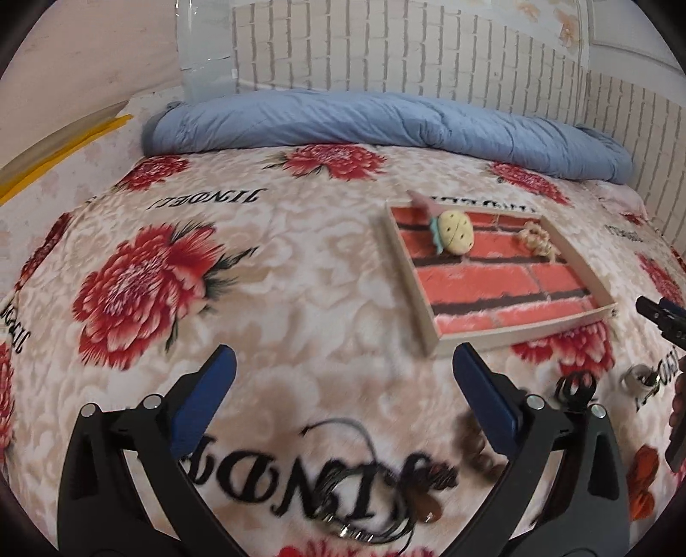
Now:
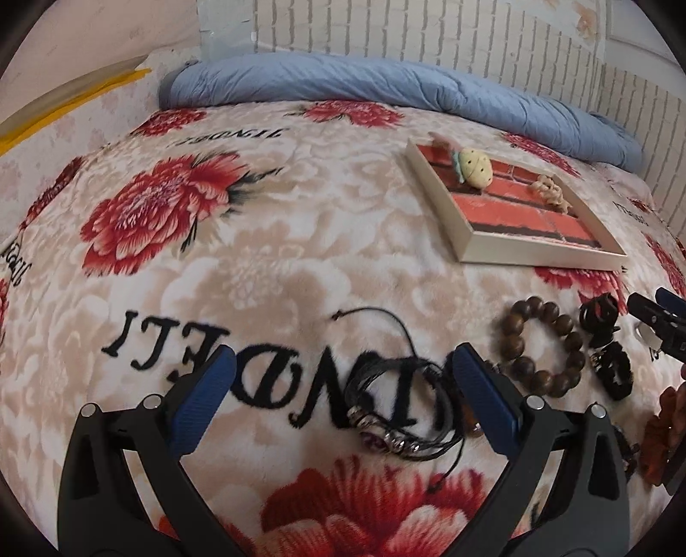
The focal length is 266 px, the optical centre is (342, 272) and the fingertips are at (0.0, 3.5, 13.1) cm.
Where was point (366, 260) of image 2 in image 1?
[335, 365]
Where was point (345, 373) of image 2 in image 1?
[314, 478]
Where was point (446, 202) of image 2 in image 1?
[417, 293]
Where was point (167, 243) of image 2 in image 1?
[153, 339]
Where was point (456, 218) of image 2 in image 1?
[426, 316]
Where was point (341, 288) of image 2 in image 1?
[310, 399]
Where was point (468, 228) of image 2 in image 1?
[436, 331]
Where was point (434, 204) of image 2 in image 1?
[408, 289]
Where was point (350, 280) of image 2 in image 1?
[319, 389]
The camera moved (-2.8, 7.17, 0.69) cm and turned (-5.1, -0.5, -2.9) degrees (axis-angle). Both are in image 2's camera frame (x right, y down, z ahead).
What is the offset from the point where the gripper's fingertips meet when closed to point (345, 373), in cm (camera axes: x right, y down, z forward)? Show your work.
Same point in image 1: (314, 478)
Lens distortion: too large to triangulate
Estimated depth ≈ 15.5 cm
Right of the camera ≈ 0.2 cm
Down from the camera ≈ 6.2 cm
Offset = (right, down, depth) − fingertips = (0.2, 6.2, 15.5) − (0.0, 3.5, 13.1) = (0.2, 2.7, 2.4) cm
Would closing now pinch that exact spot? no
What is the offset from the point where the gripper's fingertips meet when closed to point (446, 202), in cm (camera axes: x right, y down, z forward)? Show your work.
Same point in image 1: (417, 293)
Lens distortion: too large to triangulate
Estimated depth ≈ 24.0 cm
Right of the camera ≈ 10.2 cm
Down from the camera ≈ -6.9 cm
Offset = (right, down, depth) − fingertips = (10.2, -6.9, 24.0) − (0.0, 3.5, 13.1) = (10.2, -10.4, 10.9) cm
Would closing now pinch that exact spot? no
